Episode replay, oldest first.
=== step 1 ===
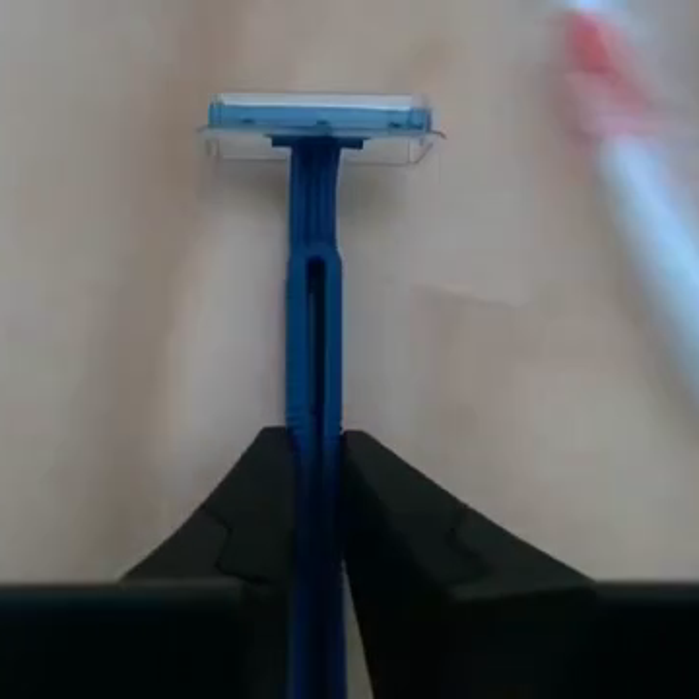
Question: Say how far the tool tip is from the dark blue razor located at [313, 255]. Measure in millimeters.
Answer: I'd put it at 36 millimeters.

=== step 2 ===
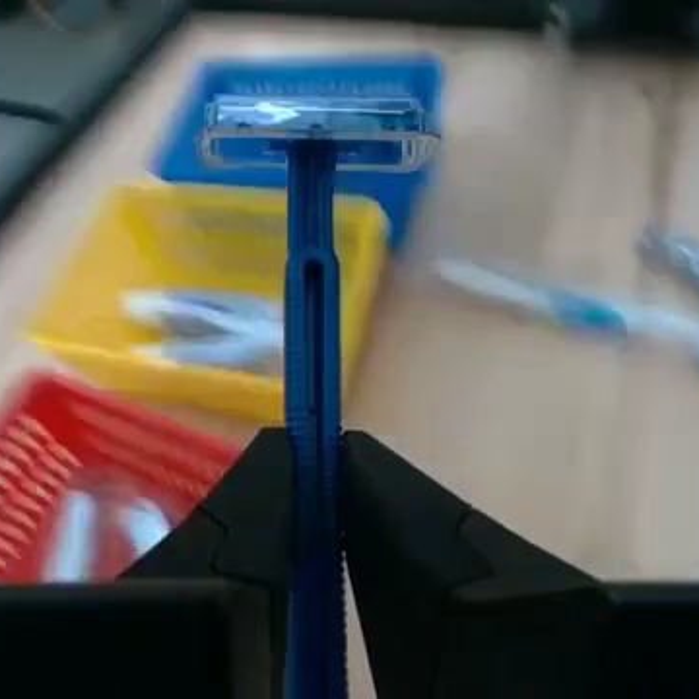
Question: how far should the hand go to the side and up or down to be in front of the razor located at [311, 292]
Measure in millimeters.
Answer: Needs 1 millimeter to the left and 29 millimeters up to point at the razor located at [311, 292].

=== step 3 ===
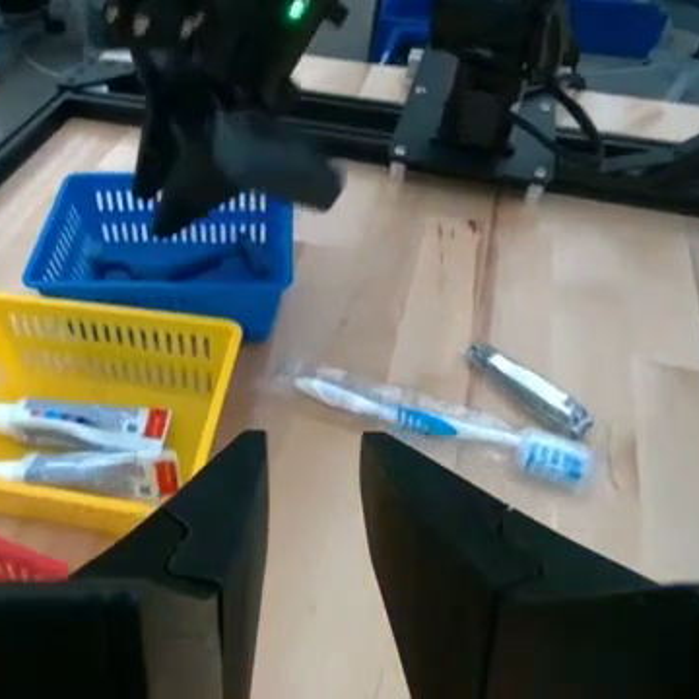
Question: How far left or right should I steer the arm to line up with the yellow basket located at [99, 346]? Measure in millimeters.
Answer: Roughly 101 millimeters to the left for the yellow basket located at [99, 346].

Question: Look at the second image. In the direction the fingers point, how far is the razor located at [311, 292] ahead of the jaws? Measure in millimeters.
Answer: Around 6 millimeters forward.

